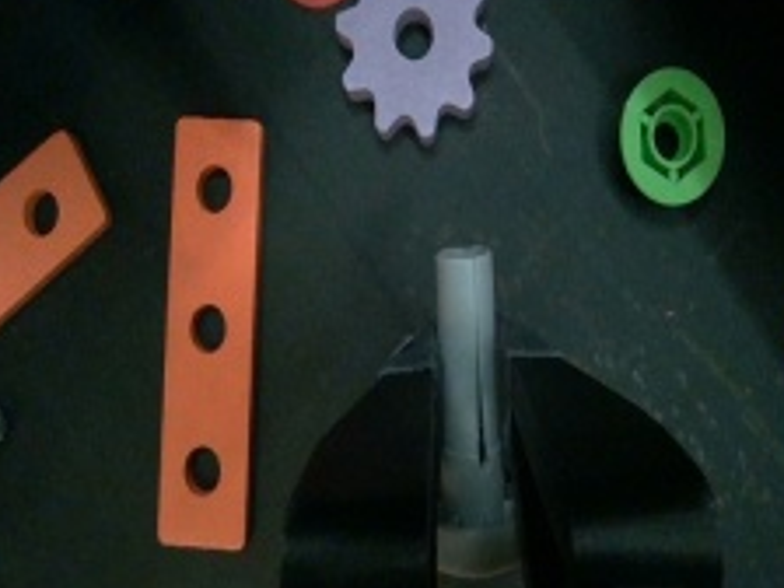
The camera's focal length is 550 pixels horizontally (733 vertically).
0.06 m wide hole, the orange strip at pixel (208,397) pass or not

yes

